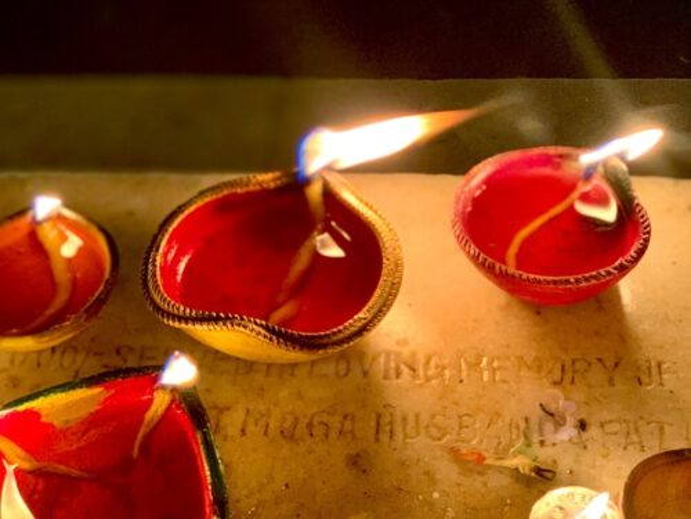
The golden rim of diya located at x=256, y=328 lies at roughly 358 millimetres from the camera.
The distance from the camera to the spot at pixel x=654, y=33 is 401 millimetres.
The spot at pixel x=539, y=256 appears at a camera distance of 405 millimetres.
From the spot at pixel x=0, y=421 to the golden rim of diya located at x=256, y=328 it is 73 millimetres.
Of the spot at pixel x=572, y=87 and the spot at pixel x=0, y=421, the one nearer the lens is the spot at pixel x=0, y=421.
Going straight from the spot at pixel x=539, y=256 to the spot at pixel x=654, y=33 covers 76 millimetres.
